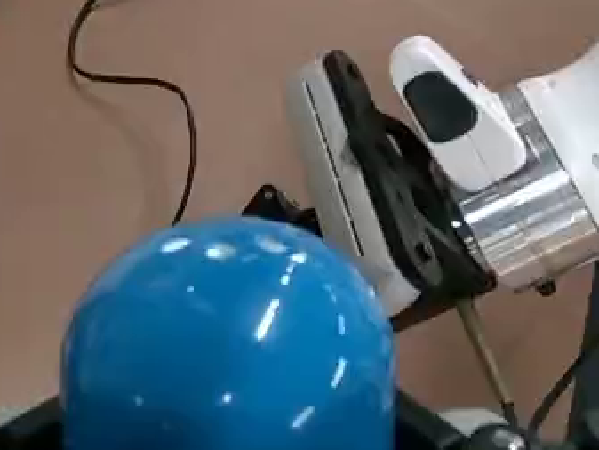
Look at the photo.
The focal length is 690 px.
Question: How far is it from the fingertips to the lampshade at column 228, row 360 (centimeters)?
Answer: 5.4 centimeters

